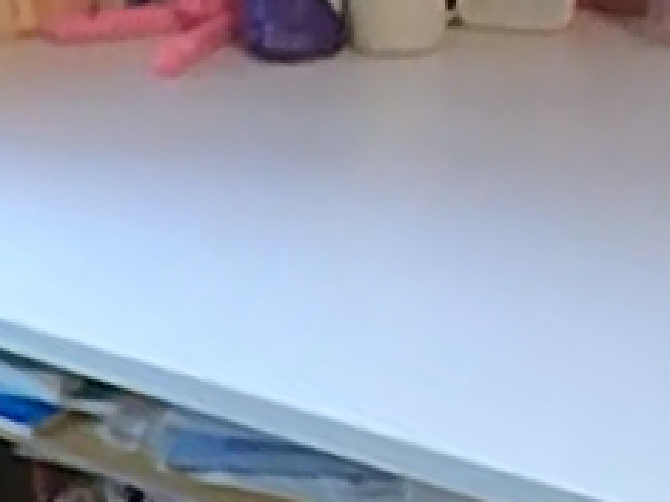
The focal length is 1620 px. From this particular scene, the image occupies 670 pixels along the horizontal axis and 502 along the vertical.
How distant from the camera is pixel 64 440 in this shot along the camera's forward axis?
93.3 cm

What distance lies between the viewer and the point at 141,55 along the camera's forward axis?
3.733ft

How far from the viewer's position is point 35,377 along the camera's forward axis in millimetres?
934

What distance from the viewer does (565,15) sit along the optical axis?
3.578ft

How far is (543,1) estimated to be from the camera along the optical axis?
1096 millimetres

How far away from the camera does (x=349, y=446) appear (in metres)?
0.620

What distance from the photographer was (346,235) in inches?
43.22

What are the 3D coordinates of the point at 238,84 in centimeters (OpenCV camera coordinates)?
(-6.5, -11.2, 108.4)

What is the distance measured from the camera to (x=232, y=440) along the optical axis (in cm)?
88.8

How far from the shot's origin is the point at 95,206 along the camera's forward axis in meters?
1.106
